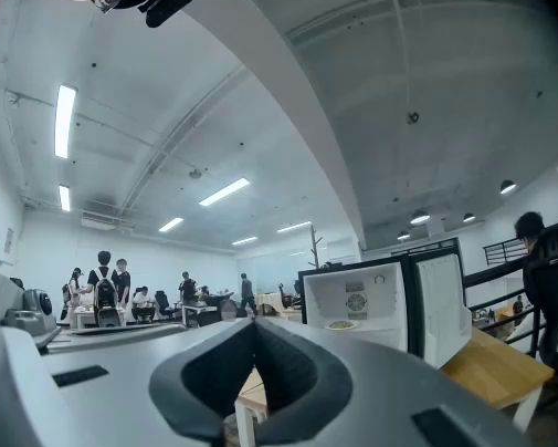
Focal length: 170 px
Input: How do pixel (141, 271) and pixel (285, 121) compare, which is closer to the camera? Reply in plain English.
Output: Pixel (285, 121) is closer.
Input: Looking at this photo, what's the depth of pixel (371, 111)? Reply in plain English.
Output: Close to 7.2 ft.
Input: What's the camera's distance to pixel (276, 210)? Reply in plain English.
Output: It's 17.7 ft away.
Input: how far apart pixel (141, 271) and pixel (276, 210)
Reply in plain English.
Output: That's roughly 15.3 ft.
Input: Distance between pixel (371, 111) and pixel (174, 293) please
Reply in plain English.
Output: I'd say 21.3 ft.
